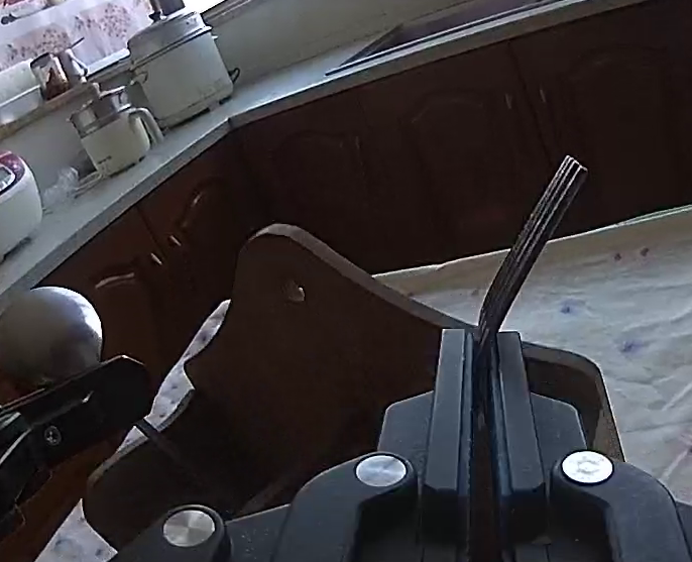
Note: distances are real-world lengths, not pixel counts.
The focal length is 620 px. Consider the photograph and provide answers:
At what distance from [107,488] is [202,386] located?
4.9 cm

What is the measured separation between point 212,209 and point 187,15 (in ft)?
2.256

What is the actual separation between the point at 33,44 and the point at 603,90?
5.473 ft

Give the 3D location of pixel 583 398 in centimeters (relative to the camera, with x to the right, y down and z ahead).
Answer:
(4.9, 2.6, 12.5)

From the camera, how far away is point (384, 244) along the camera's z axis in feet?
4.764

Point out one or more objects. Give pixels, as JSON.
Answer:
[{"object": "metal fork", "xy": [540, 241]}]

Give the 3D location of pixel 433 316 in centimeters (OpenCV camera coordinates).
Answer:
(1.9, 0.8, 14.0)

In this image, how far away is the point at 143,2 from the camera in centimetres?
208.7

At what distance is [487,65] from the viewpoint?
1.094 metres

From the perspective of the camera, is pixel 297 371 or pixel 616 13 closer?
pixel 297 371

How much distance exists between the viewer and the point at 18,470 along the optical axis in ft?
0.392

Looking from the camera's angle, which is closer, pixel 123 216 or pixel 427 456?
pixel 427 456

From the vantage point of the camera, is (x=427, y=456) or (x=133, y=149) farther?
(x=133, y=149)

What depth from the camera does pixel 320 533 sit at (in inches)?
2.98

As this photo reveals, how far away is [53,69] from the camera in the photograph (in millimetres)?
1627

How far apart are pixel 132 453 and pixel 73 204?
129.6cm

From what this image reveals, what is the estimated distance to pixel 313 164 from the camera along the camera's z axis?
4.610 feet

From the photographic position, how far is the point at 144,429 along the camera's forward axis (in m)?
0.196
